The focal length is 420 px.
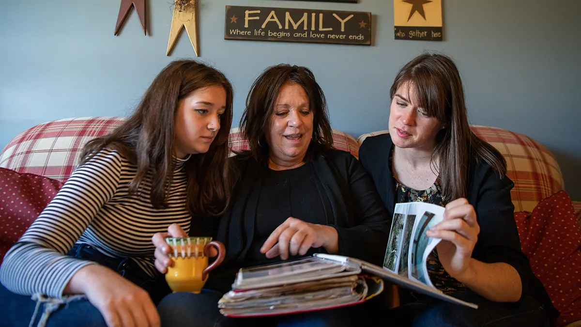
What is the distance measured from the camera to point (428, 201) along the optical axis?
1232mm

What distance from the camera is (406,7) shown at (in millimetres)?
1979

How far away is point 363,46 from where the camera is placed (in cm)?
199

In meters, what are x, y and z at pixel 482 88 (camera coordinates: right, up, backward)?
(0.92, 0.36, -2.02)

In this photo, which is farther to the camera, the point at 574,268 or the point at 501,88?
the point at 501,88

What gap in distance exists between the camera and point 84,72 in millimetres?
1938

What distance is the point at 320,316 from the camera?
0.87 metres

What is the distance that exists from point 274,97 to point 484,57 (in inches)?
48.8

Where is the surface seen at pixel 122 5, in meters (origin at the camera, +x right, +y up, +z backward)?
(-0.77, 0.72, -1.93)

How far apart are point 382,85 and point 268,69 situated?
805mm

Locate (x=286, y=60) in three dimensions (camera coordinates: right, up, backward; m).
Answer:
(-0.02, 0.48, -1.97)

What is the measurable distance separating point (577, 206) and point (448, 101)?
33.3 inches

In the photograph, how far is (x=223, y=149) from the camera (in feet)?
4.21

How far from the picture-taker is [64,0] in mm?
1936

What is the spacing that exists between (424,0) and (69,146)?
1.68m

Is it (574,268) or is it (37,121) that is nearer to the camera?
(574,268)

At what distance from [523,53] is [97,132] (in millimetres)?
1966

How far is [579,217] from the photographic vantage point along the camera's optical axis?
152cm

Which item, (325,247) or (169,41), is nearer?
(325,247)

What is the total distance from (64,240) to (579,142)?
2.22 m

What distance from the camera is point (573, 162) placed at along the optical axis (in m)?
2.04
